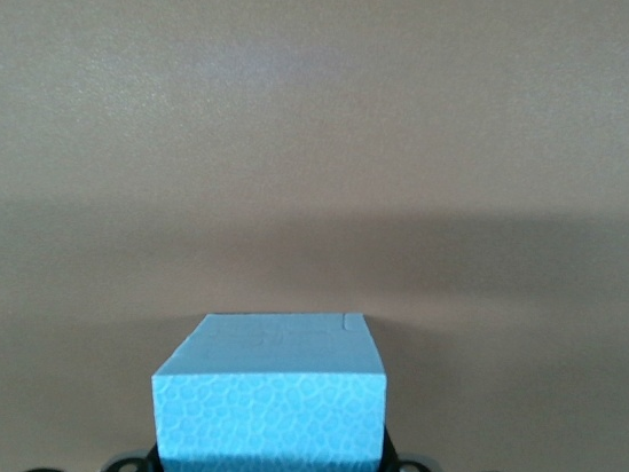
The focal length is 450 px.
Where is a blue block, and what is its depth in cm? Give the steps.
Position in the image: (268, 400)
Edge pixels: (156, 427), (383, 427)
Size in pixels = 383 - 156 = 227 px
Real size ≈ 6.0 cm
Distance from the camera = focal length × real size / size in pixels = 450 × 6.0 / 227 = 11.9 cm
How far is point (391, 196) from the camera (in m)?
0.159
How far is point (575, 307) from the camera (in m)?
0.165
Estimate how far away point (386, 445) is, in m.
0.129
